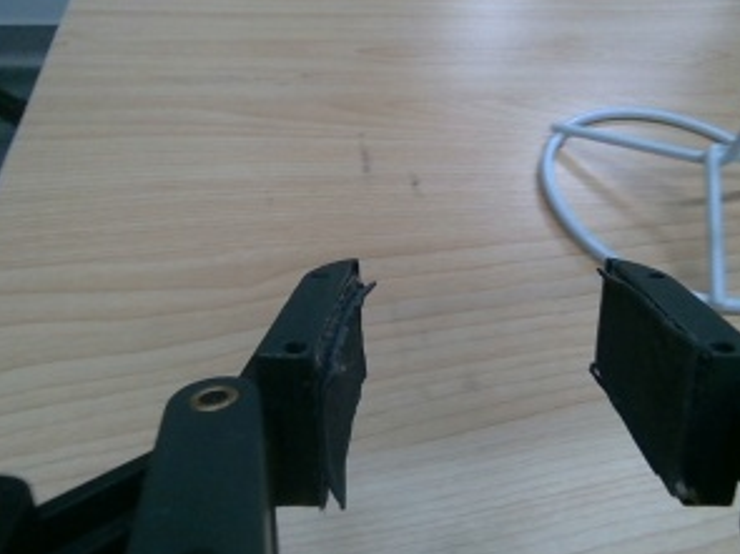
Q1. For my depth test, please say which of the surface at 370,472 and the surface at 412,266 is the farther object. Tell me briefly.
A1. Looks like the surface at 412,266.

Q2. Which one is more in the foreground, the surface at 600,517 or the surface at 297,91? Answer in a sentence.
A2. The surface at 600,517 is closest.

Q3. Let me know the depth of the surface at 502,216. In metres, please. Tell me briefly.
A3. Roughly 0.234 m.

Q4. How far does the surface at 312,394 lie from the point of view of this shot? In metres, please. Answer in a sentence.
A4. That's 0.073 m.

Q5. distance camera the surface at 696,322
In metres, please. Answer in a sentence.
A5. It's 0.074 m away.

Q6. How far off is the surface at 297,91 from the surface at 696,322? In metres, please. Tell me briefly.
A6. Around 0.252 m, point to point.

